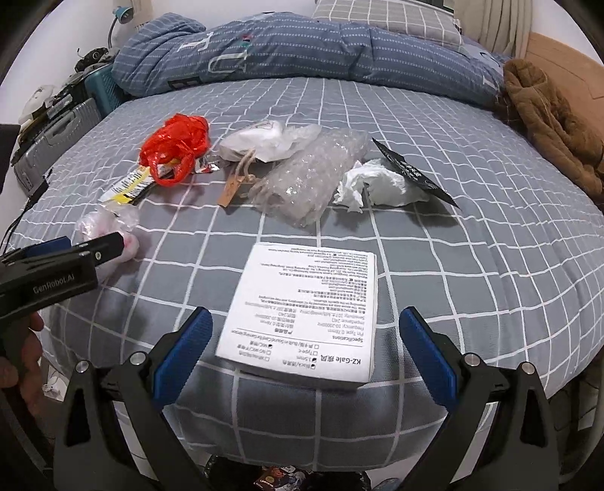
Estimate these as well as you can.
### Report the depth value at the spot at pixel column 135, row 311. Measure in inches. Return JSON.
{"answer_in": 5.5}

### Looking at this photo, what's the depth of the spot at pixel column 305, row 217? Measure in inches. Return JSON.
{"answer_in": 7.6}

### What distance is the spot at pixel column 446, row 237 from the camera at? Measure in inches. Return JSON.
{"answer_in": 7.4}

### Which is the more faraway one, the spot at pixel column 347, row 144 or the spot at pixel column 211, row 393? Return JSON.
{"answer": "spot at pixel column 347, row 144"}

